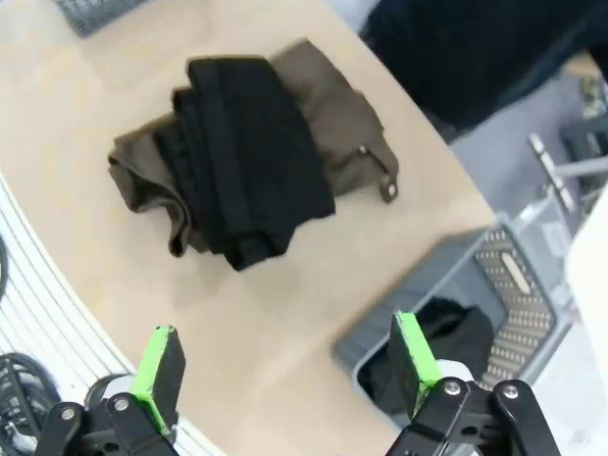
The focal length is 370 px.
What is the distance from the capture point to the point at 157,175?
1.343 ft

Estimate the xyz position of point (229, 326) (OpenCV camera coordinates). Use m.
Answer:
(-0.103, 0.136, 0.492)

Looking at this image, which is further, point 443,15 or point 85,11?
point 443,15

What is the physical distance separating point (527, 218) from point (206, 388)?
1.604m

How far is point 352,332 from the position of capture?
50.9 centimetres

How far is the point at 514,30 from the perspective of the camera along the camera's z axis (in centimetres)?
43.3

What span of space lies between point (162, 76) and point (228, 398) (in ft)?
1.584

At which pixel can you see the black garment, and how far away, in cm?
(244, 162), 40.2 cm

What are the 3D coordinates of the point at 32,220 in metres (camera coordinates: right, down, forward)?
(-0.399, -0.012, 0.442)

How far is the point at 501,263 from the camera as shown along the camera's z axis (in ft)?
1.712

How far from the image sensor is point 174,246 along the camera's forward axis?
0.432 meters

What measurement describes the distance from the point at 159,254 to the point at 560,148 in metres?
2.244

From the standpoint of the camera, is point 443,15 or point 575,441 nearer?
point 443,15

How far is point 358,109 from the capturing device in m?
0.474

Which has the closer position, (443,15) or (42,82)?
(42,82)

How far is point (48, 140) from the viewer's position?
45.5 cm

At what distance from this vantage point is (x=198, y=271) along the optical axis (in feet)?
1.607

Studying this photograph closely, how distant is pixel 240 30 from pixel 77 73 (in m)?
0.271
